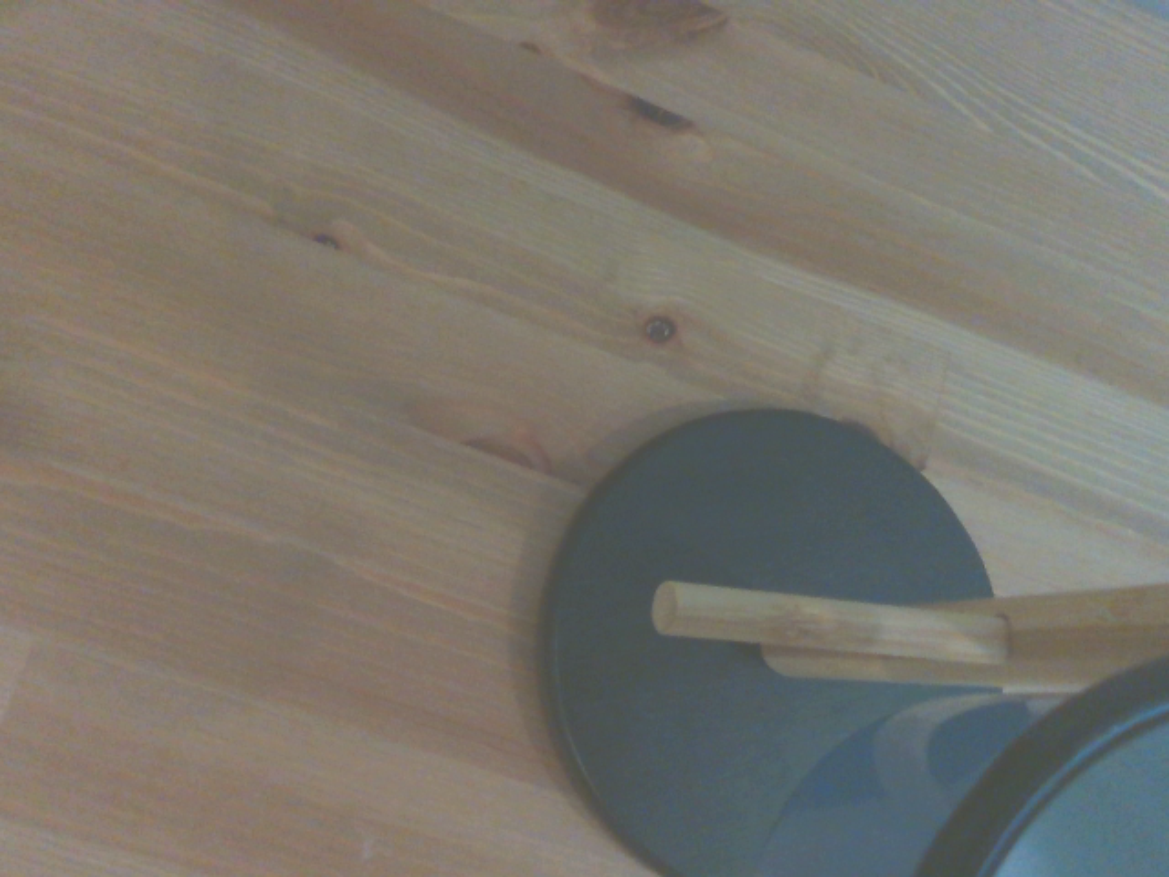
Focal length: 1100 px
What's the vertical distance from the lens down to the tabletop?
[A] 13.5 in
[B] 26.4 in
A
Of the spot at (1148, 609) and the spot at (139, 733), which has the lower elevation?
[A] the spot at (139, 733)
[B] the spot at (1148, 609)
A
